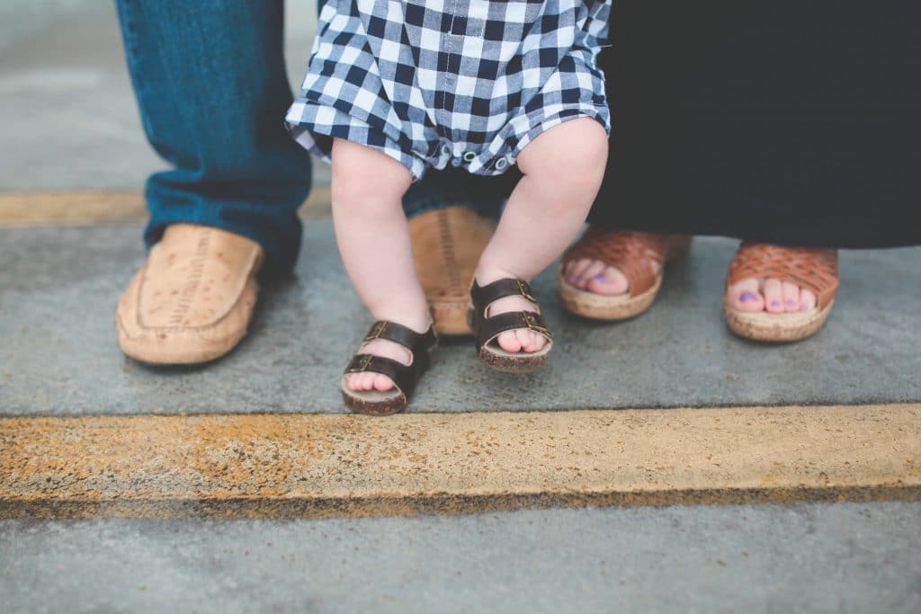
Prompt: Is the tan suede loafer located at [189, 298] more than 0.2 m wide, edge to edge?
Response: Nope.

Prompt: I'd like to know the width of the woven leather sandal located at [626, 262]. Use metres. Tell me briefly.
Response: It measures about 0.080 m.

